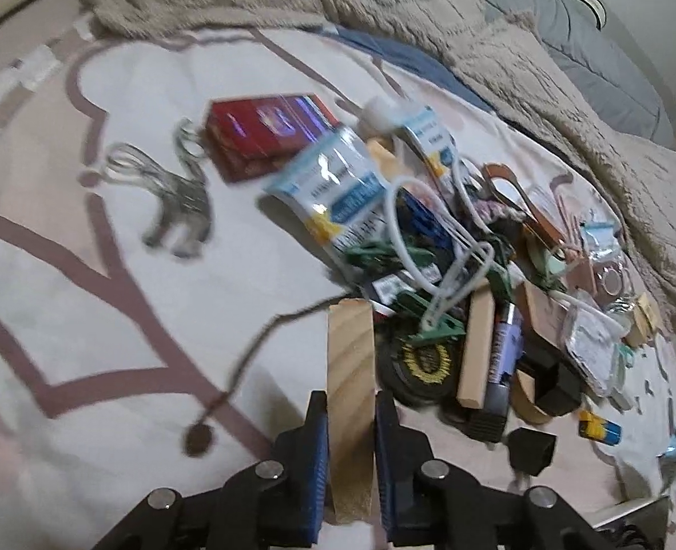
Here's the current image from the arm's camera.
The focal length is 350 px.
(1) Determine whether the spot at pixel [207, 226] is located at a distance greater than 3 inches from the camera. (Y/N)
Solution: Y
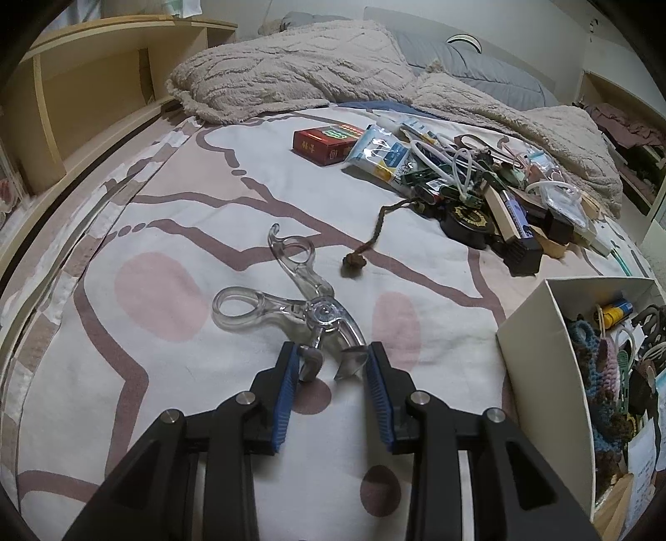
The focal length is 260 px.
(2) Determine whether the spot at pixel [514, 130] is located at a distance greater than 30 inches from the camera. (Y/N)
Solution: N
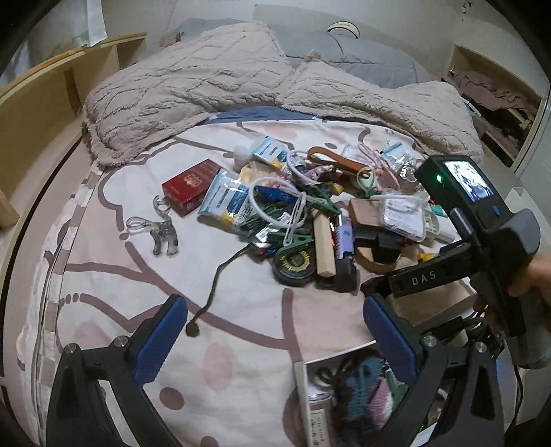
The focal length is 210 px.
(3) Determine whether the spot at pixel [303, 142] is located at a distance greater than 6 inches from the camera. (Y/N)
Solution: Y
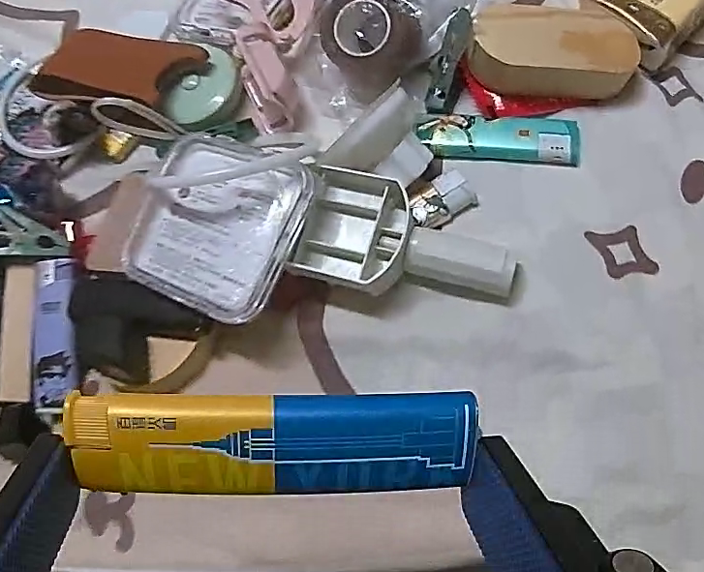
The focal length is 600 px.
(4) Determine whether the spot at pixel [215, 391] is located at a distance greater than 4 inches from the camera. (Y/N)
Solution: Y
